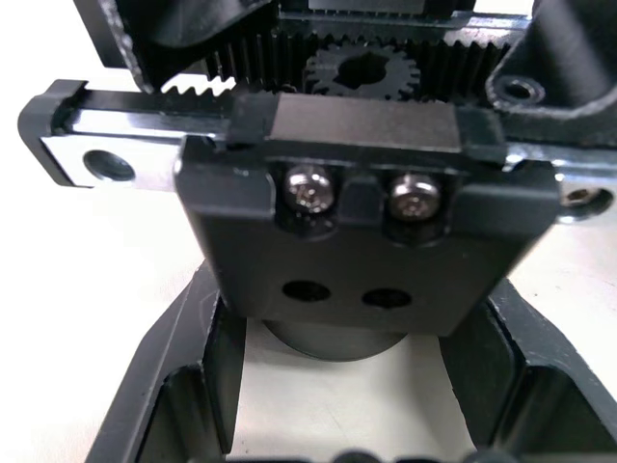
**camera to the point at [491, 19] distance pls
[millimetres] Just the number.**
68

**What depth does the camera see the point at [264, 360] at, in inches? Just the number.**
3.5

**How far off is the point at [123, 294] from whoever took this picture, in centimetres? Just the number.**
9.9

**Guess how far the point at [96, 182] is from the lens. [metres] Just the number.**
0.065

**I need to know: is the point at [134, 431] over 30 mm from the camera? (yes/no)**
yes

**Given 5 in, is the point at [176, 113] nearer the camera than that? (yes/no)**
yes

